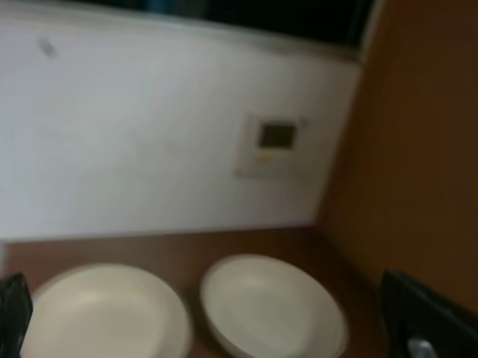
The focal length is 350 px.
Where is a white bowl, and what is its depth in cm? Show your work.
Position in the image: (274, 313)
Endpoints: (203, 306), (338, 306)
Size in the image = 338 - 203 = 135 px
True size: about 19.6 cm
Depth = focal length * true size / size in the image = 350 * 19.6 / 135 = 50.8 cm
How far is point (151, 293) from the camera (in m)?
0.49
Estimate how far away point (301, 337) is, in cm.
49.9
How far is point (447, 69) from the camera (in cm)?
50.1
